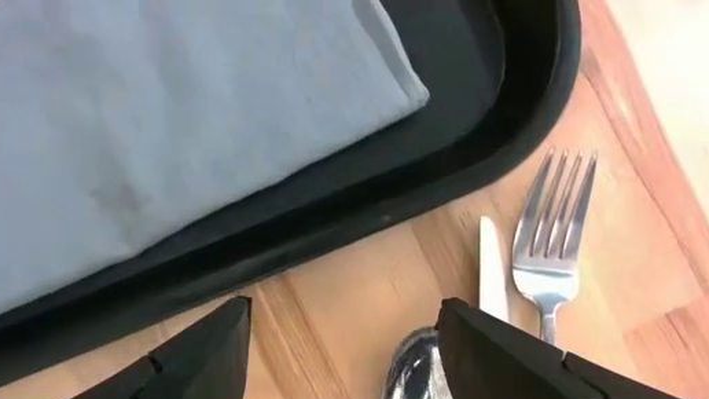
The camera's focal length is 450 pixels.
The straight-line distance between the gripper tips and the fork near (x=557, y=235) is 13.0 centimetres.
